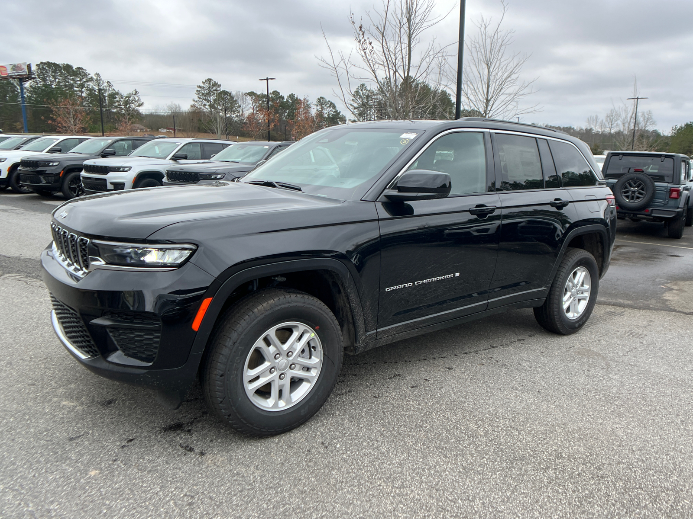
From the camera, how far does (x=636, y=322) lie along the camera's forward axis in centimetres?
505

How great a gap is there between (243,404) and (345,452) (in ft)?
1.94

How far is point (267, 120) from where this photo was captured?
168 feet

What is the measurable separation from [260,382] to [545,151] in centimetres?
314

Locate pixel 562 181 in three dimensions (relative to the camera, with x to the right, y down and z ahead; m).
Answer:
(1.88, -0.68, 4.42)

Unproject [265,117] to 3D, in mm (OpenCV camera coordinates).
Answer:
(-8375, -14751, 52750)

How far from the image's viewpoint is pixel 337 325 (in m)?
2.91

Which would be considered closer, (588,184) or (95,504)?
(95,504)

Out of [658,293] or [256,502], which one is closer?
[256,502]

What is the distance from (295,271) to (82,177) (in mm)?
11542

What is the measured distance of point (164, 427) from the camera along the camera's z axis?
2824mm

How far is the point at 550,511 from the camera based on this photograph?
226cm

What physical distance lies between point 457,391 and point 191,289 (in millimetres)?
1938

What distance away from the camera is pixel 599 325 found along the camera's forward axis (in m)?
4.96

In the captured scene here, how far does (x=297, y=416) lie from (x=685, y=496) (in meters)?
1.93

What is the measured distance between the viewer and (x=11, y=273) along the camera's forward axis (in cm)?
606

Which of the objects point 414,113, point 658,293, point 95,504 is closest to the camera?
point 95,504

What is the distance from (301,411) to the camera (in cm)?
282

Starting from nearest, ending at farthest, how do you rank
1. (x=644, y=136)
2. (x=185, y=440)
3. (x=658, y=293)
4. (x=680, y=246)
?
(x=185, y=440)
(x=658, y=293)
(x=680, y=246)
(x=644, y=136)

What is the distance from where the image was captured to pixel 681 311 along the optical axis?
18.3 ft

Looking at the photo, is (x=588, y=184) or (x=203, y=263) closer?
(x=203, y=263)

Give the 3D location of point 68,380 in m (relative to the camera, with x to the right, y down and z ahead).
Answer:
(-1.81, 0.79, 3.32)

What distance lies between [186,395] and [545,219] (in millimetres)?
3018
